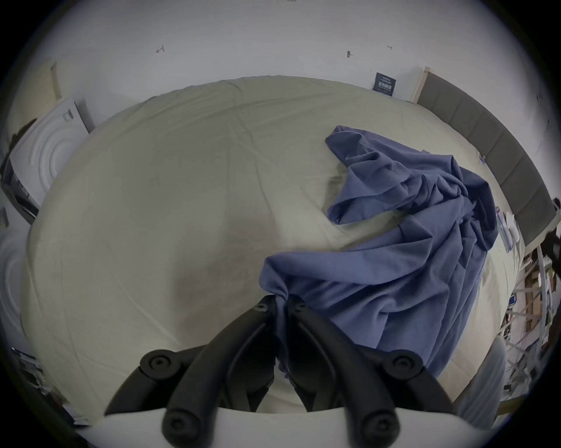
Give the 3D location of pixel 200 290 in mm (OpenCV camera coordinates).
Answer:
(-65, 54, 118)

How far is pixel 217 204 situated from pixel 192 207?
0.028 meters

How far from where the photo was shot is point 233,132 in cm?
23.2

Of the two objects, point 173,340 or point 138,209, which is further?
point 138,209

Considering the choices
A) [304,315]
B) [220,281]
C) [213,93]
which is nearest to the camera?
[304,315]

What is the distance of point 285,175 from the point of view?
185 mm

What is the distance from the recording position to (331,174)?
19.1 centimetres

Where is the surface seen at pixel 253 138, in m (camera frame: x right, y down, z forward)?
(-0.040, -0.127, 0.223)

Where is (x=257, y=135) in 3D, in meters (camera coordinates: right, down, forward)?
(-0.035, -0.135, 0.227)

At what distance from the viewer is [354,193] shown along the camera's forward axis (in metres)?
0.146

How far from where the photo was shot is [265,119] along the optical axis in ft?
0.849

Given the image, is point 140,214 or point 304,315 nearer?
point 304,315

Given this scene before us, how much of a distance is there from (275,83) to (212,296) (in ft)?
2.098

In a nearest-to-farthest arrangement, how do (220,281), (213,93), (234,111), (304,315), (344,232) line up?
(304,315) < (220,281) < (344,232) < (234,111) < (213,93)

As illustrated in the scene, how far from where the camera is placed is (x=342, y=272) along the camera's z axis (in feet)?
0.392

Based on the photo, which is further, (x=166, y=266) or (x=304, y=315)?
(x=166, y=266)

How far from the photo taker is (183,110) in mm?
307

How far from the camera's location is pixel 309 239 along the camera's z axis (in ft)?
0.479

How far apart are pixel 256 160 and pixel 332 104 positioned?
303 millimetres

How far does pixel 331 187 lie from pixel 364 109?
36.8 centimetres

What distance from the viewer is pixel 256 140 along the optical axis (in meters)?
0.221

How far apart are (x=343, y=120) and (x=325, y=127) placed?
0.067m
